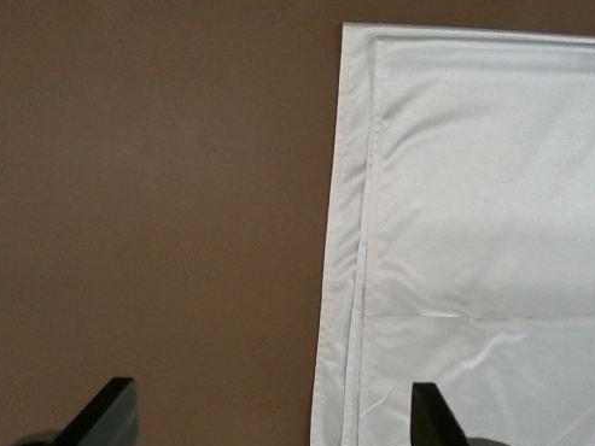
Distance of the surface at (163,441) from the lens (cm)? Digits only.
63.8

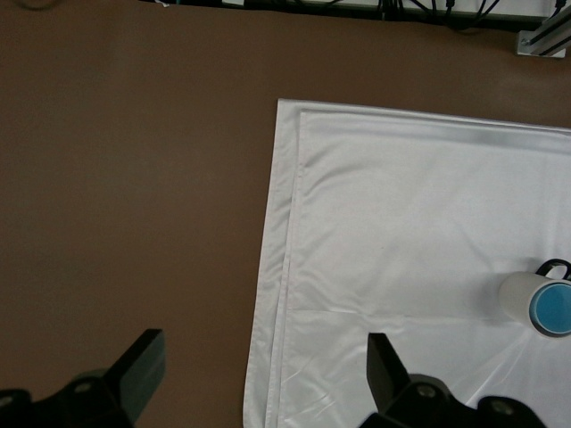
Distance of the surface at (295,152) from the lens (cm)? Digits only.
61.0

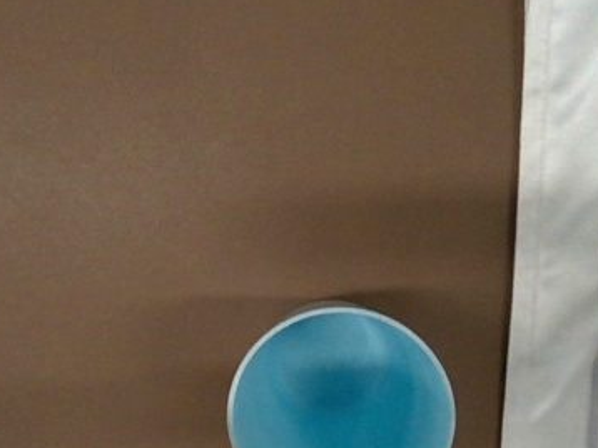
Distance of the brown desk at (37,122) from the lens (cm)? Digits only.
29.1

